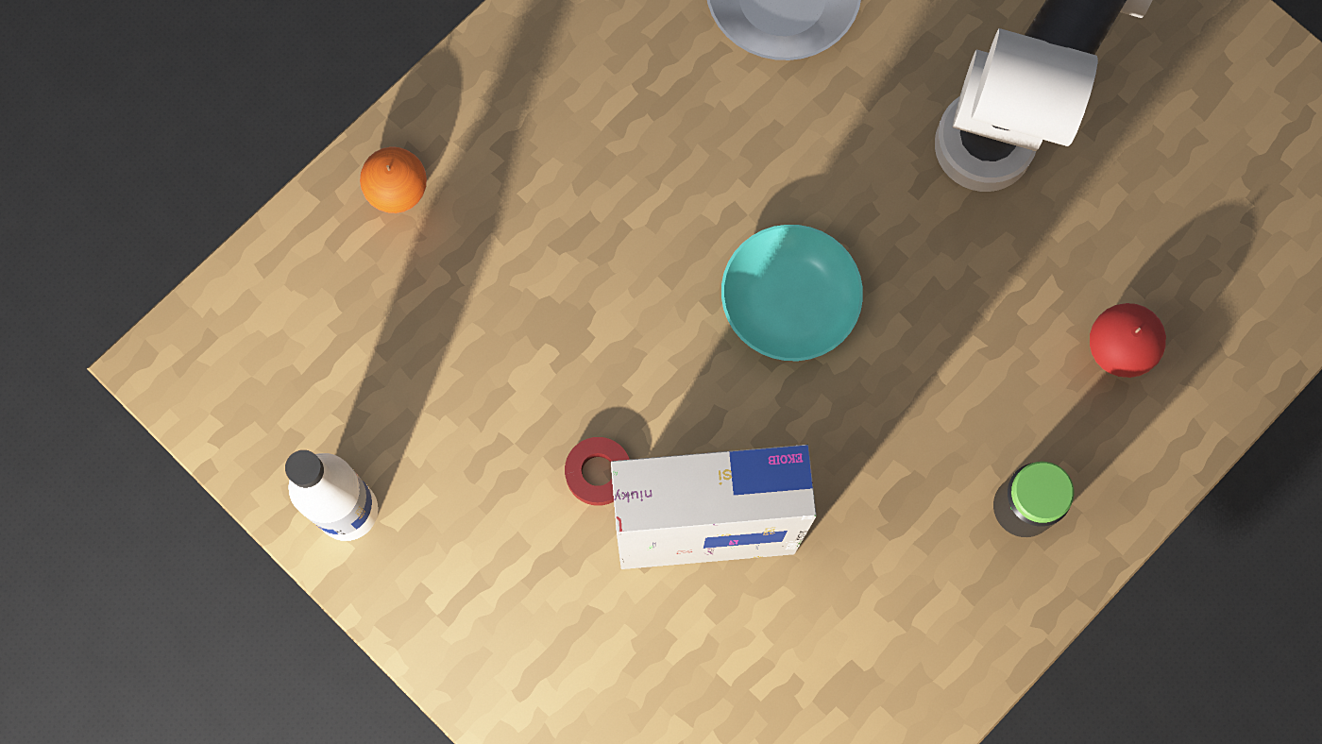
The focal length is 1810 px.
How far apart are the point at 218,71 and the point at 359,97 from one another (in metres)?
0.20

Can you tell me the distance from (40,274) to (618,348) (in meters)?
1.09

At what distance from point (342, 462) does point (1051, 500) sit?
64.7 centimetres

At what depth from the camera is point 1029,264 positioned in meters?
1.82

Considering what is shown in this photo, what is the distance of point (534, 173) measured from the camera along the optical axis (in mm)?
1840

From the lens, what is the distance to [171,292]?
1809 millimetres

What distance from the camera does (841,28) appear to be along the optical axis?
1.86 m

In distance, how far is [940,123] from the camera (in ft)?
5.98

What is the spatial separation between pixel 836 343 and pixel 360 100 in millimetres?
1061

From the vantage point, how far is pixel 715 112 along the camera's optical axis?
185.7 cm

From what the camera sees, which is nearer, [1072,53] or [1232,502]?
[1072,53]

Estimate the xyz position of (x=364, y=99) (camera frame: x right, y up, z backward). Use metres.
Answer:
(-0.420, 0.386, -2.572)

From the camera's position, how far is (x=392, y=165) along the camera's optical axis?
177.8 centimetres

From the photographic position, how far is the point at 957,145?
1.81 m

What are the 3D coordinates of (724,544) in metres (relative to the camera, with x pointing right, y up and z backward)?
(0.058, -0.156, -1.638)

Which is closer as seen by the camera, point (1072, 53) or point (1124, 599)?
point (1072, 53)

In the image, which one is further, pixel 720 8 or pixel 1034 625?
pixel 720 8
